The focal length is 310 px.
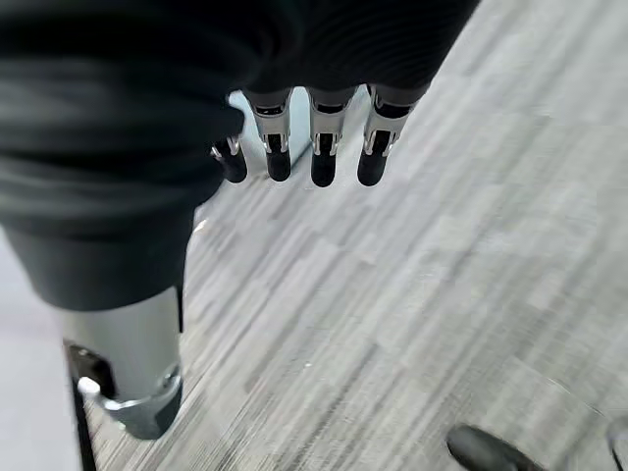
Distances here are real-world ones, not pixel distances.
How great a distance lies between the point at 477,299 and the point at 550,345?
5.02 inches

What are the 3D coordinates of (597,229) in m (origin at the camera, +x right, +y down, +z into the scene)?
(0.506, -0.036, 0.529)

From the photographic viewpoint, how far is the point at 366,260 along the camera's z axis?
769 millimetres

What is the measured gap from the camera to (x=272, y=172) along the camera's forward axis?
0.178 metres

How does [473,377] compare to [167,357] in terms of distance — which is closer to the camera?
[167,357]

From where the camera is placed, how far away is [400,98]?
0.101 metres

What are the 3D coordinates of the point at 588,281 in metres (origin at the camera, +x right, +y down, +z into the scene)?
(0.473, 0.050, 0.510)

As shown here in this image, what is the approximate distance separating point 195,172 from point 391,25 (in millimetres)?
59

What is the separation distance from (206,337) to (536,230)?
0.921 meters

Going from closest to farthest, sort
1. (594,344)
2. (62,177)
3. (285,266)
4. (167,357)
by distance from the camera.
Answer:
(62,177)
(167,357)
(594,344)
(285,266)

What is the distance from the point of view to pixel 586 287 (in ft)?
1.671

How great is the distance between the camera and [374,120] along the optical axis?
5.00 inches

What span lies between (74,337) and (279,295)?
827mm

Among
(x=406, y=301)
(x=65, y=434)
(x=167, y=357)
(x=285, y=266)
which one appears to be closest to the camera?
(x=167, y=357)

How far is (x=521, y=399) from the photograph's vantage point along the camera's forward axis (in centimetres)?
50.2

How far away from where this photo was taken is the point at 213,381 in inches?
36.34

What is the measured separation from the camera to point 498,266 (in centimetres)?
59.3

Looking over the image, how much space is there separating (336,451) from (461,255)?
0.477m

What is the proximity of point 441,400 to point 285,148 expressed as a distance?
1.903 feet

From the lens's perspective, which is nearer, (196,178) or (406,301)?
(196,178)

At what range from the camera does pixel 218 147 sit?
0.471 feet

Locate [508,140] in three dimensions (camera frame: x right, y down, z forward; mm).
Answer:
(452, -238, 676)

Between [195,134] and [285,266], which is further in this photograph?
[285,266]
